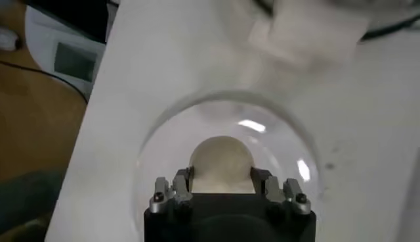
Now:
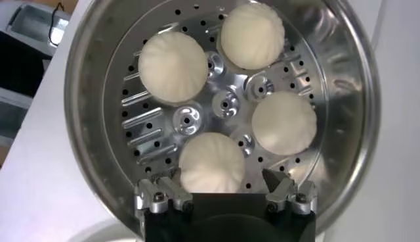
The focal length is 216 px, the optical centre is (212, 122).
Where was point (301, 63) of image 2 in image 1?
out of view
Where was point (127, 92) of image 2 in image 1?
out of view
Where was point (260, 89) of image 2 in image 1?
out of view
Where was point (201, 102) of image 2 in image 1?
out of view
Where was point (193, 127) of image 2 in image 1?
out of view
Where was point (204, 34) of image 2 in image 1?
out of view
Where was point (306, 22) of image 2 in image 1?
out of view
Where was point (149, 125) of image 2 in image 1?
out of view
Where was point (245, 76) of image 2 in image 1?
out of view
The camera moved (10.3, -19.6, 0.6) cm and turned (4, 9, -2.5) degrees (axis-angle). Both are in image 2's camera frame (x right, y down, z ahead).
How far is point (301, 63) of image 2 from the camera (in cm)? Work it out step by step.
Match in image 1: out of view, so can't triangulate
Depth by eye ≈ 28.7 cm
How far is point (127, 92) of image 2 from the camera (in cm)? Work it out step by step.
Match in image 1: out of view, so can't triangulate
Depth by eye ≈ 24.5 cm
